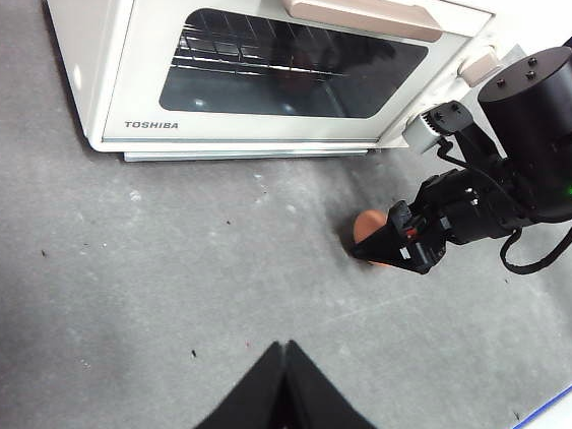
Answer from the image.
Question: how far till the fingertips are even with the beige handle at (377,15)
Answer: 0.22 metres forward.

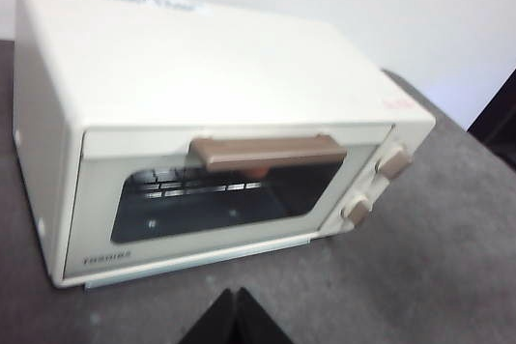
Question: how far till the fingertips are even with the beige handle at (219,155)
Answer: 0.19 metres forward.

